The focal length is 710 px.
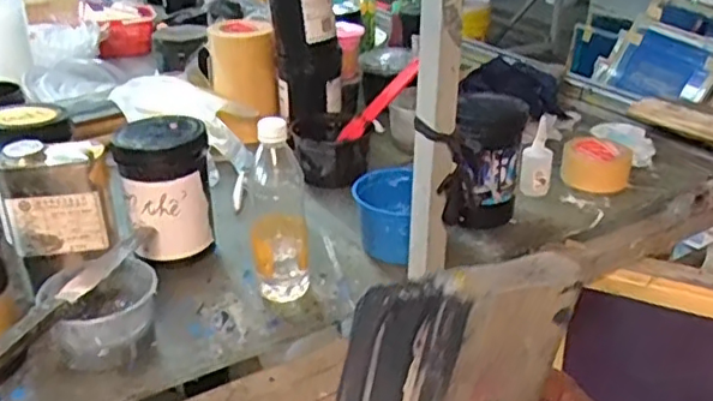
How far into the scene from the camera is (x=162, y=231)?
0.85 m

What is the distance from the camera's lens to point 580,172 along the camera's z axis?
1.08m

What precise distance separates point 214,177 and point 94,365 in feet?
1.35

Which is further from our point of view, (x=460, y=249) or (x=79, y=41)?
(x=79, y=41)

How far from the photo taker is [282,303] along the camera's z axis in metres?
0.82

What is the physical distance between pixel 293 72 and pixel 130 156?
1.236ft

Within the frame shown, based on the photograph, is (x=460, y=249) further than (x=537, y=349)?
Yes

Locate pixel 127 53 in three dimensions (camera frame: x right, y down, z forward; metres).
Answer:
(-0.534, -0.344, 1.654)

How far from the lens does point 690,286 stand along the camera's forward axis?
3.428 feet

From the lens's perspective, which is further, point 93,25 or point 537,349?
point 93,25

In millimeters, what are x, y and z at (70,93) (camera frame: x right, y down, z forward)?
(-528, -198, 1304)

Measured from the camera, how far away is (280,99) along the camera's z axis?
1.18 meters

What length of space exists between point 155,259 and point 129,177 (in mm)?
110

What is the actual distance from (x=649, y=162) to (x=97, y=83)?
99.0 centimetres

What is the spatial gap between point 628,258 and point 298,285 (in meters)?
0.52

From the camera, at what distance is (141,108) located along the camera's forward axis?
114.2 cm

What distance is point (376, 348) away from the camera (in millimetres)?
285

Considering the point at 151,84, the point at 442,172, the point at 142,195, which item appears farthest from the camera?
the point at 151,84

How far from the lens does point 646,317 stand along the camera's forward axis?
1001mm

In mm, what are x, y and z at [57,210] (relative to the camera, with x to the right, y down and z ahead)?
(-326, 11, 771)

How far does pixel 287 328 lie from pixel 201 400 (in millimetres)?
117

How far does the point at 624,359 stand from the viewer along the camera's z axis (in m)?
0.92

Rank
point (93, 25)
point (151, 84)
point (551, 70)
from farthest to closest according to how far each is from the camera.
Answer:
point (93, 25) > point (551, 70) > point (151, 84)
